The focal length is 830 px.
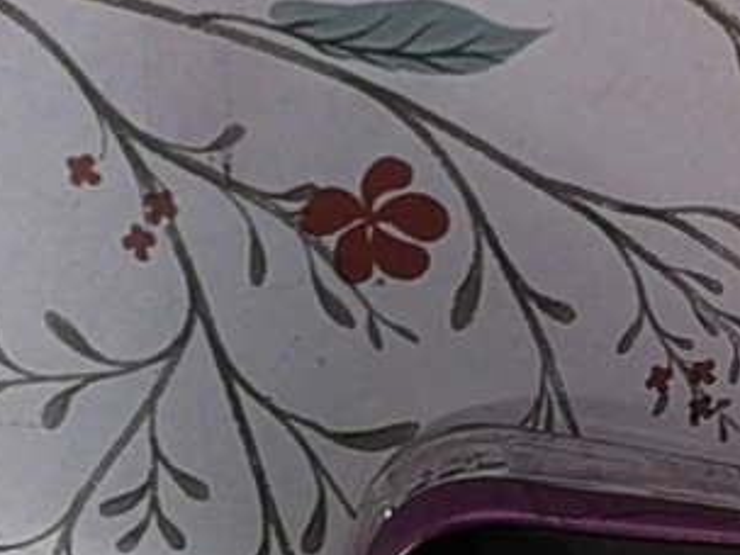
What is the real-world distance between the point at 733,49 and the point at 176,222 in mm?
68

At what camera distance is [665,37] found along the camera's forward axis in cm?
8.8

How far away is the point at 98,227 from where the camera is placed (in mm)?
92

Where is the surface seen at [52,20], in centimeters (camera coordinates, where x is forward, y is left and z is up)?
(8.4, 3.5, 2.8)

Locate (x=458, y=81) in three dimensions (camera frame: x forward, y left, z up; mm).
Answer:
(89, -10, 21)

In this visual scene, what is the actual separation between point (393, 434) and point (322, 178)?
0.110 feet

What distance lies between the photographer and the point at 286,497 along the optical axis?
0.345 ft

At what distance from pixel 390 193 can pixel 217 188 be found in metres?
0.019

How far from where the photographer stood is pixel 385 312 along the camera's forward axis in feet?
0.319

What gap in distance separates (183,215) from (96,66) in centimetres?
1.9

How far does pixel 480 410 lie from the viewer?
102 mm

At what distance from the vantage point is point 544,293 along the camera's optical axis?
9.8cm

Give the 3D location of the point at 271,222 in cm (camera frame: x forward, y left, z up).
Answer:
(9.3, 1.1, 0.6)

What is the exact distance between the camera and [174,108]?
8.8cm

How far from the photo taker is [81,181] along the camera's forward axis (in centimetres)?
9.0

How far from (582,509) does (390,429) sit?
2.7cm

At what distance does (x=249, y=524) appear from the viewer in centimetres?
10.6

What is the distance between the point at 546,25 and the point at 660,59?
0.047 ft
